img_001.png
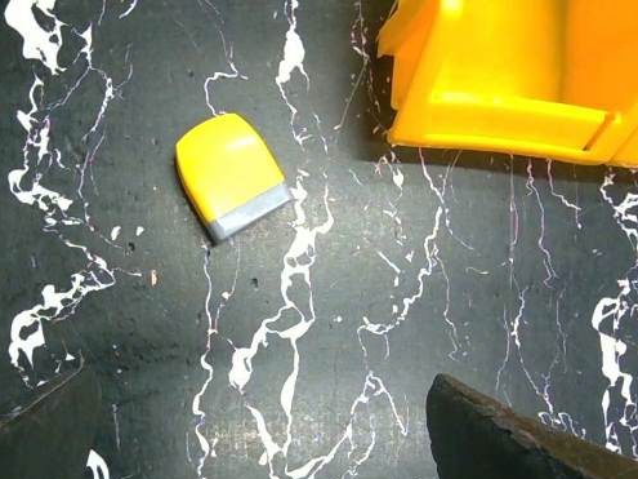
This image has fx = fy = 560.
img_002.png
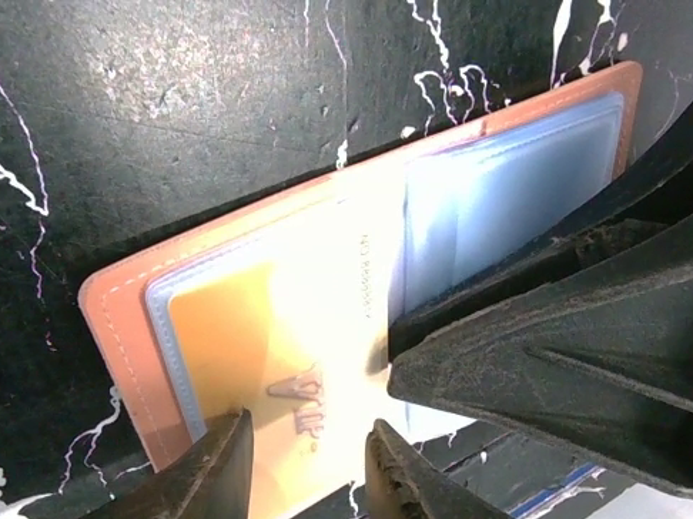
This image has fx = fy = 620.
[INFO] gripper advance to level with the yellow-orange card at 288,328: 14 millimetres
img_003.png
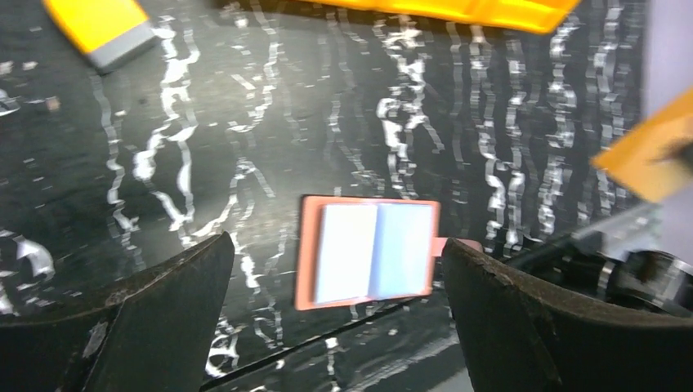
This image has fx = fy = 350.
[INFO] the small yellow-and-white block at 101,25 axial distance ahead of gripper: 136 millimetres
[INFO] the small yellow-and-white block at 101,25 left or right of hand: left
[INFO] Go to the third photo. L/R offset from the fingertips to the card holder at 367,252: 29 millimetres right
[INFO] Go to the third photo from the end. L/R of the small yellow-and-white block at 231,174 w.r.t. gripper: left
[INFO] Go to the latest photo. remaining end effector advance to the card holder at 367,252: 97 millimetres
